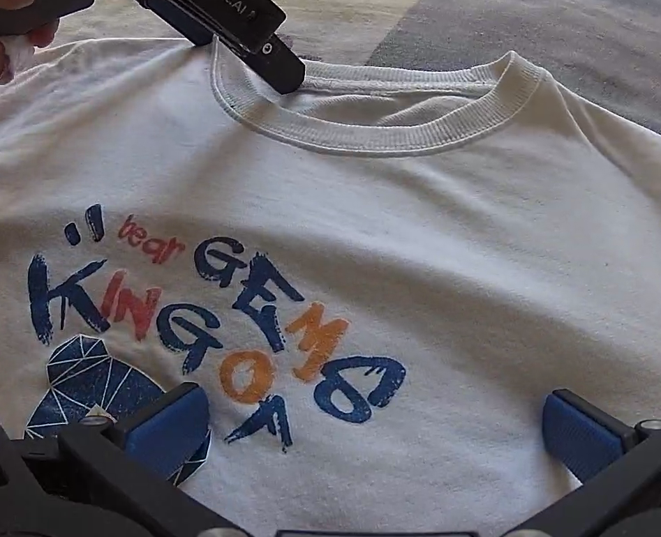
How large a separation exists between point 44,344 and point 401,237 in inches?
5.24

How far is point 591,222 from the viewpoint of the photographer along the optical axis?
176mm

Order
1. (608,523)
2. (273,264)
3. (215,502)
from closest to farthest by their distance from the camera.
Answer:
(608,523) < (215,502) < (273,264)

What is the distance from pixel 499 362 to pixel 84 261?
15.3 cm

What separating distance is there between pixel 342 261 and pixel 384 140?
6.4cm

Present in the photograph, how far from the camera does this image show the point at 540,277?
0.533 feet

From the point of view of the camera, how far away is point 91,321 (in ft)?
0.56

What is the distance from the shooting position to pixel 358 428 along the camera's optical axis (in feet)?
0.46

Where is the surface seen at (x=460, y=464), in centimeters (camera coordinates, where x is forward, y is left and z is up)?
(13.0, -3.4, -5.3)

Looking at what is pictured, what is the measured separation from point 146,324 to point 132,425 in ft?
0.24

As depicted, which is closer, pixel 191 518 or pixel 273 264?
pixel 191 518

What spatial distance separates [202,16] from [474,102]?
0.402ft

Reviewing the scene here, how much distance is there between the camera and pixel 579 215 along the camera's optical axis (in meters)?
0.18

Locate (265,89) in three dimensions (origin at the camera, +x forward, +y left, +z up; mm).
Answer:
(241, 32, 86)

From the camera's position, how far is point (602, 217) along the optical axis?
17.7 centimetres

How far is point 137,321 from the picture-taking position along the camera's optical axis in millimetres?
168

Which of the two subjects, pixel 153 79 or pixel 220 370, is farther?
pixel 153 79

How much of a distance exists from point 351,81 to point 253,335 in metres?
0.14

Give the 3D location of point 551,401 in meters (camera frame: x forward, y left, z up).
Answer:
(0.130, -0.060, -0.036)

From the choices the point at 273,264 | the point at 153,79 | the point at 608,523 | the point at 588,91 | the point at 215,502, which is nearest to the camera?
the point at 608,523

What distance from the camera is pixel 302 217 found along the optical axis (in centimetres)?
18.6

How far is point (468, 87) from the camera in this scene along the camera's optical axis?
0.22 metres
